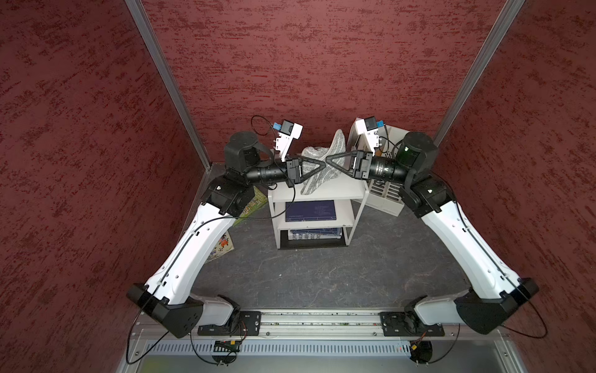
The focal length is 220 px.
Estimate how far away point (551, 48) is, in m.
0.620
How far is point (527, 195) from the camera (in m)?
0.681
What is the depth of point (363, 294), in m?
0.819
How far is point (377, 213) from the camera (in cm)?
104.2
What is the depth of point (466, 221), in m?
0.445
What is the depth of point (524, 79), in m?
0.693
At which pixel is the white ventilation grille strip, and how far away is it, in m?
(251, 348), 0.715 m
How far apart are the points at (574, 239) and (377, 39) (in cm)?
80.7
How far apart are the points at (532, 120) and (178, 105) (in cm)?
126.5
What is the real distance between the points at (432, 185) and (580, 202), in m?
0.424
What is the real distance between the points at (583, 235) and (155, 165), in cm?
128.6
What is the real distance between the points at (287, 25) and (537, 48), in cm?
76.2
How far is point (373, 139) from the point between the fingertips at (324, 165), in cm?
13.1
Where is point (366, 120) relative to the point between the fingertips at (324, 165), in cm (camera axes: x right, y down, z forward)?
9.3, -10.1, -3.3
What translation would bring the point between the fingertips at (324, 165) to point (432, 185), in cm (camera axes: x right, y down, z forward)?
22.2, 4.7, -7.8
